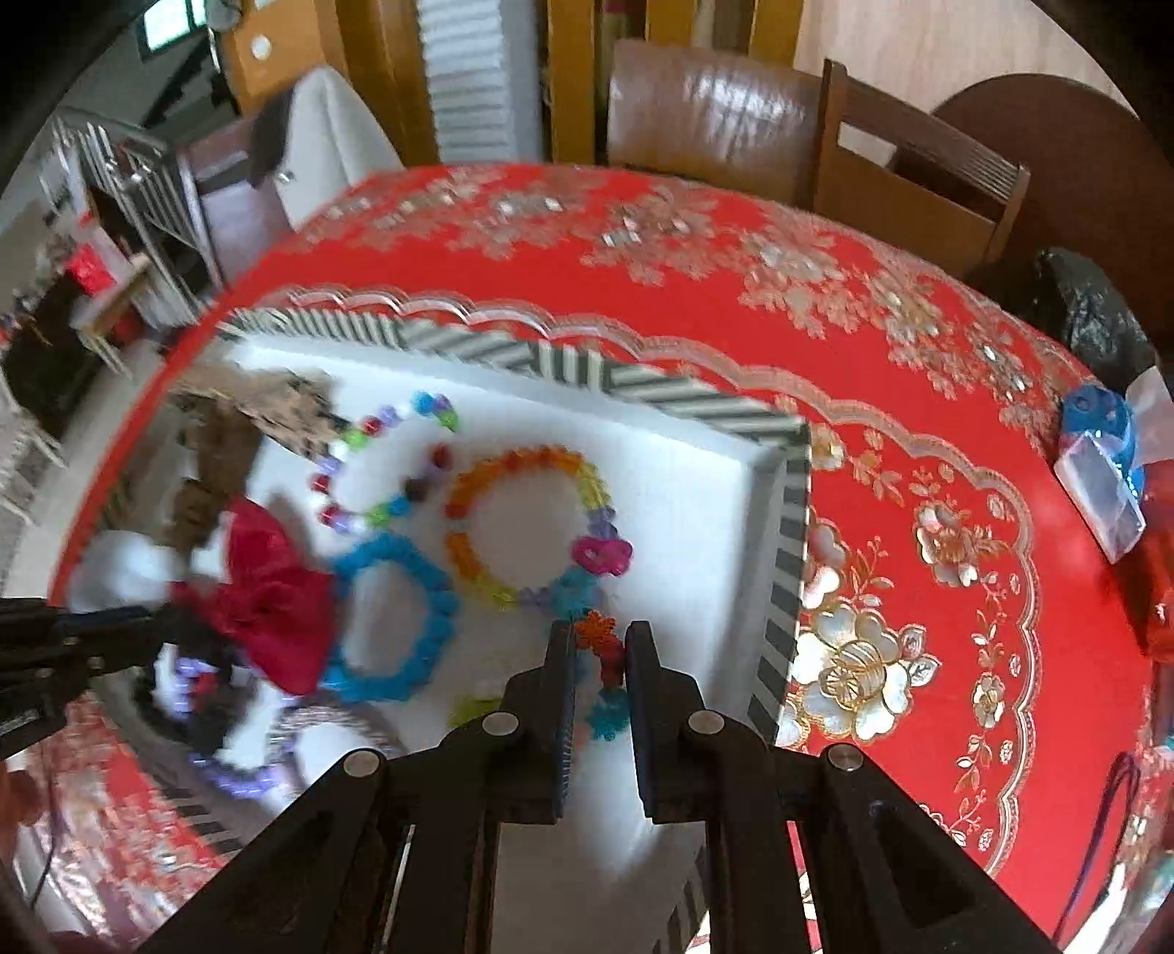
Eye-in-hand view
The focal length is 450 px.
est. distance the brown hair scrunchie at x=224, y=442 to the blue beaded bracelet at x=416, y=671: 15.4 centimeters.
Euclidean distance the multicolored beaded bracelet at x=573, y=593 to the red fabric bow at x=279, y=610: 10.8 centimeters.
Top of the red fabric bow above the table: 2.8 centimeters.
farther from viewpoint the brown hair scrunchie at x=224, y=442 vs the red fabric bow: The brown hair scrunchie.
